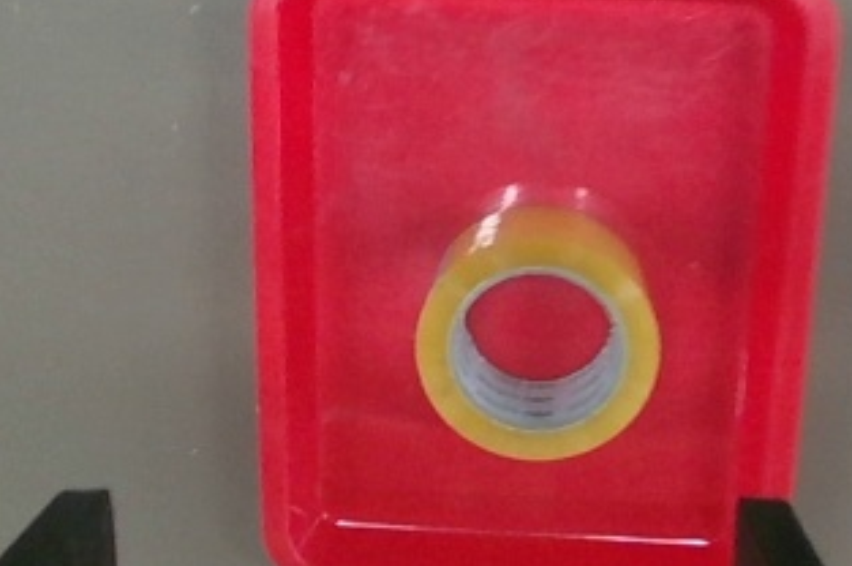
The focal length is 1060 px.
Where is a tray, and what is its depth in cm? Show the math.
Position in the image: (357, 112)
Opposite edges: (255, 266), (815, 290)
Size in pixels = sqrt((815 - 255)^2 + (290 - 266)^2) = 561 px
True size ≈ 26.7 cm
Depth = focal length * true size / size in pixels = 1060 * 26.7 / 561 = 50.4 cm
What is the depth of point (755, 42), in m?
0.494
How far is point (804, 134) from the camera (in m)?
0.482
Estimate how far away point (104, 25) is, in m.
0.509
